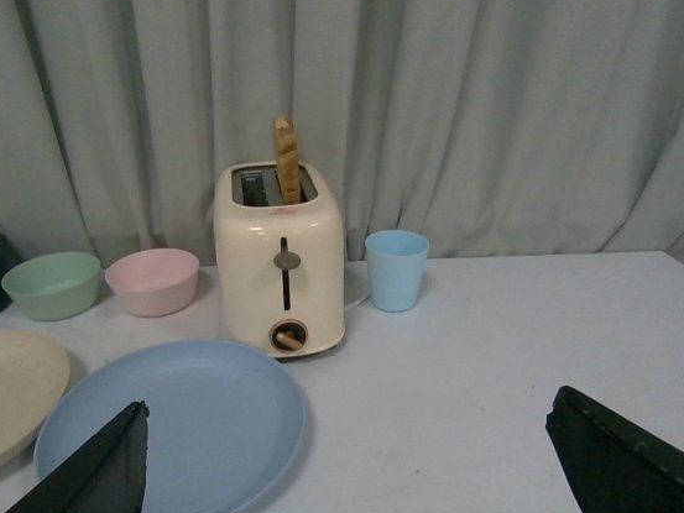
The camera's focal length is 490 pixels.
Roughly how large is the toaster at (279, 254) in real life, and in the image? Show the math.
Actual size ≈ 19.5 cm
Edge pixels: (279, 182), (279, 356)
Apparent size = 356 - 182 = 174 px
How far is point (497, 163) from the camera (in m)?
0.651
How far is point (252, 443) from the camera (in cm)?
43.1
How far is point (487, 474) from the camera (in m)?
0.403
